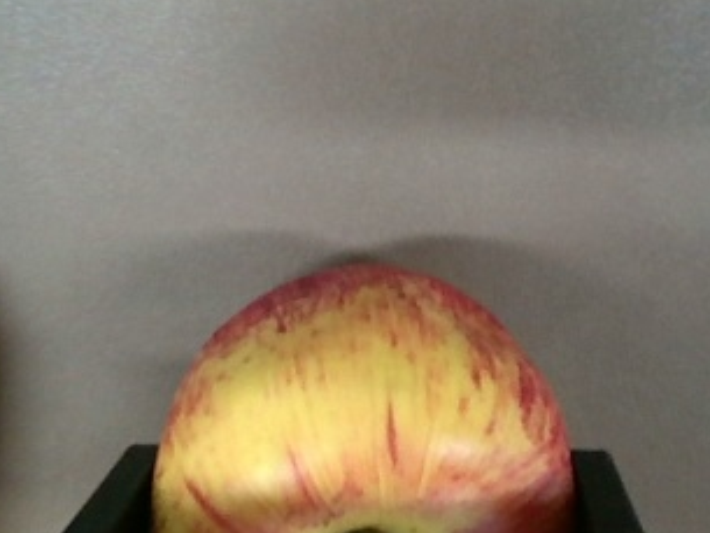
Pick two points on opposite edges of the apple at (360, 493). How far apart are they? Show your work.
Physical size ≈ 6.1 cm
Edges: (154, 493), (573, 493)
Size in the image = 573 - 154 = 419 px
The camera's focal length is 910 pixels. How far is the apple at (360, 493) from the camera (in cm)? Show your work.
Depth = focal length × physical size / size in the image = 910 × 6.1 / 419 = 13.2 cm
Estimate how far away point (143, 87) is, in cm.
18.4
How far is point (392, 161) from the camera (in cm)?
18.8
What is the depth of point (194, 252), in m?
0.19
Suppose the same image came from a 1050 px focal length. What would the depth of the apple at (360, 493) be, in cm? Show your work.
Depth = focal length × physical size / size in the image = 1050 × 6.1 / 419 = 15.3 cm
